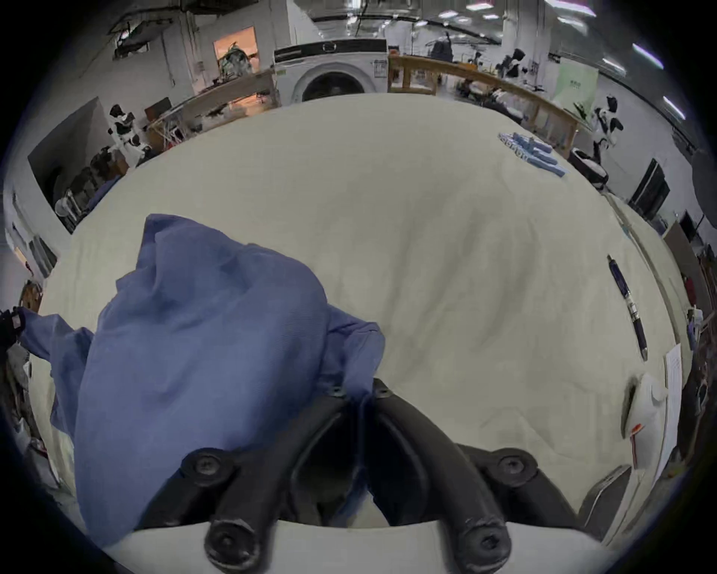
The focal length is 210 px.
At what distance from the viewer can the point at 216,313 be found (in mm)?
99

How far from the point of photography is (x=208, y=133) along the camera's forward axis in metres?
0.458

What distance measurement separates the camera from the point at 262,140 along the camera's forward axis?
11.84 inches

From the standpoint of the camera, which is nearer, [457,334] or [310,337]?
[310,337]

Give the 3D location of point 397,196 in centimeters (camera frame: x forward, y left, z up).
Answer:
(18.6, -3.7, 8.5)

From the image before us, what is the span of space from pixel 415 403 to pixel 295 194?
0.669 ft

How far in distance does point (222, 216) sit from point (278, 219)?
0.248 ft

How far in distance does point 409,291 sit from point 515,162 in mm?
329

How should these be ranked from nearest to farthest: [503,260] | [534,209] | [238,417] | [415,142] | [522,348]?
[238,417], [522,348], [503,260], [534,209], [415,142]

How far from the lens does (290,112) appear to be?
1.361ft

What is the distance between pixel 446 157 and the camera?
9.16 inches

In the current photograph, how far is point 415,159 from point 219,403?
0.293 m

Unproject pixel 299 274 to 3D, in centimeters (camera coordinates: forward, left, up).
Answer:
(10.5, 3.0, 0.7)

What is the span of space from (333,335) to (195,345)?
0.248 feet

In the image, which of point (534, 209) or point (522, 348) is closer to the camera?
point (522, 348)

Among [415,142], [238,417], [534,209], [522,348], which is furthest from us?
[415,142]

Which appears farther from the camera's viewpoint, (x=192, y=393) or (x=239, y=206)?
(x=239, y=206)

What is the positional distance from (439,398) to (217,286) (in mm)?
141

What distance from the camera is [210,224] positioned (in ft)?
0.604

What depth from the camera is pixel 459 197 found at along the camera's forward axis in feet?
0.607

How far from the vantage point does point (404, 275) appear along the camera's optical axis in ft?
0.462

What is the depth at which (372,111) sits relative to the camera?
1.190 ft

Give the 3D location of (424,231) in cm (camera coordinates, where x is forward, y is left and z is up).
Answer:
(16.1, -5.2, 4.4)
